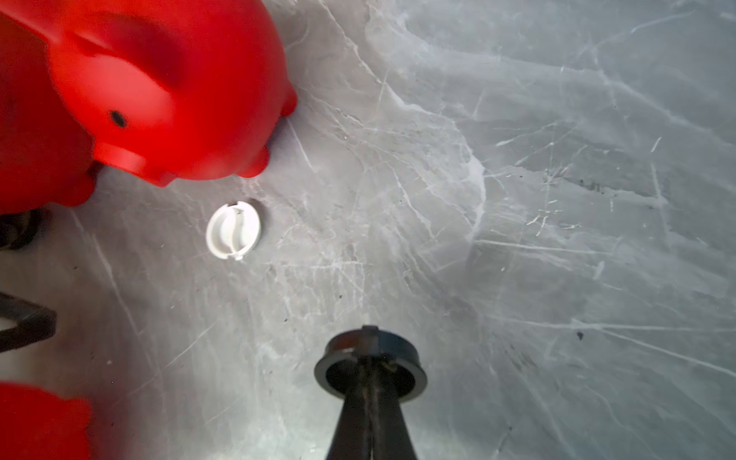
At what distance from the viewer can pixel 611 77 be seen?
0.18 m

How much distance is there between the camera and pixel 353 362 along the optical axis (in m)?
0.09

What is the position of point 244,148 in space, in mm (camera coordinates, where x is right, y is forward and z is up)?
(-71, 163, 44)

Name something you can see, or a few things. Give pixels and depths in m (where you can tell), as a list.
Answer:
- dark round disc (13, 228)
- black plug (370, 364): 0.092 m

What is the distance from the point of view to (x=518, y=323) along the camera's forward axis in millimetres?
152

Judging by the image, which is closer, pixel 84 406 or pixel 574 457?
pixel 574 457

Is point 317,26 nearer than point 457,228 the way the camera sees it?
No

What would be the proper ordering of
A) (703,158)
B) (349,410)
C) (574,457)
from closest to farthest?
(349,410), (574,457), (703,158)

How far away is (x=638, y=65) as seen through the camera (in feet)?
0.59

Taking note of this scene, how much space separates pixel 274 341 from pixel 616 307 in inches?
7.37

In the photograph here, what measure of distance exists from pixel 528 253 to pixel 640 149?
93 millimetres

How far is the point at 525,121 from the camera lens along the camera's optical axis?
0.18 meters

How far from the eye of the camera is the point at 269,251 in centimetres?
18.4

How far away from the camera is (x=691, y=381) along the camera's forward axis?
0.444 ft

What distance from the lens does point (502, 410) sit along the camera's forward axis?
0.470 ft

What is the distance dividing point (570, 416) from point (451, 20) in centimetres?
25.0

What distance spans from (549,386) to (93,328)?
0.27 metres

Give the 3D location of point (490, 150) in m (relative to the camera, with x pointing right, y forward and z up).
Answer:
(0.079, 0.180, 0.048)
